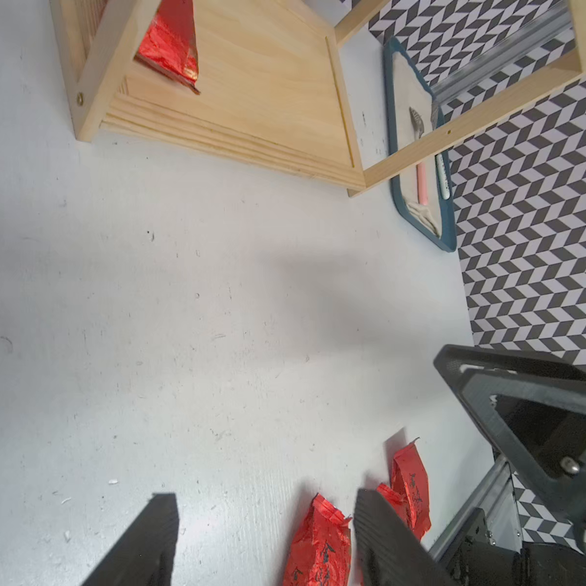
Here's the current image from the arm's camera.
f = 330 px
side offset from the fingertips to the red tea bag near x=407, y=495	right: 0.169m
required lateral move for the crinkled red foil pouch near x=169, y=43	left
Wrist camera up/down from the gripper's centerline toward the crinkled red foil pouch near x=169, y=43	up
gripper advance to level with the crinkled red foil pouch near x=169, y=43	0.187m
